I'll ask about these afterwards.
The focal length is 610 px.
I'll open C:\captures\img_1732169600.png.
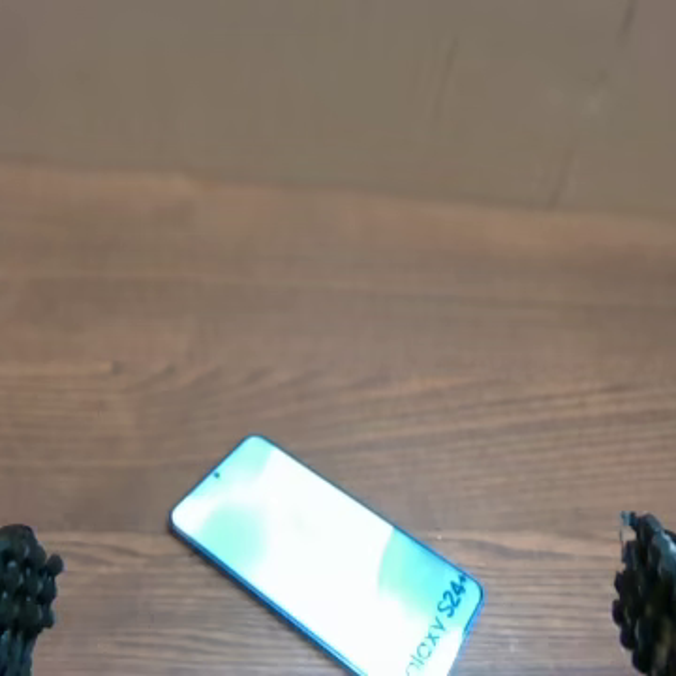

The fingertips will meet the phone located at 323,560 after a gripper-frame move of 8 millimeters to the left, 168 millimeters down and 161 millimeters forward.
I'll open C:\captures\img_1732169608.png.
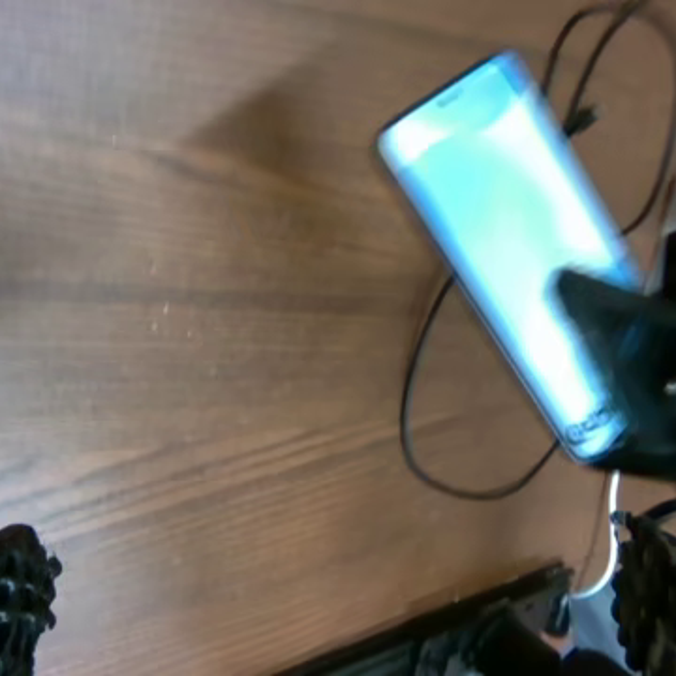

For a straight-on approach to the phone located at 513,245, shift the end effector 68 millimeters to the right and 0 millimeters up.
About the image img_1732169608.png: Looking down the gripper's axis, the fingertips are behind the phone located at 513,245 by 160 millimeters.
